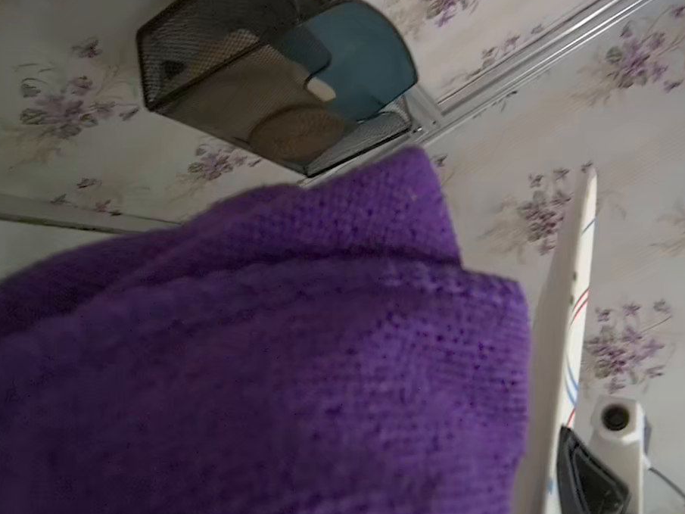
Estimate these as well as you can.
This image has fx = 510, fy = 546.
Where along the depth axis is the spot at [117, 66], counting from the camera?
20.2in

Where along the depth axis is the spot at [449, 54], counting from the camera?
27.8in

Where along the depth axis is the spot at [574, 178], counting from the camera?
29.4in

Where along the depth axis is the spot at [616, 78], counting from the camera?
28.6in

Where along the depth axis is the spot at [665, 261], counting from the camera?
27.0in

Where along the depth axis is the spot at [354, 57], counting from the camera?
19.1in

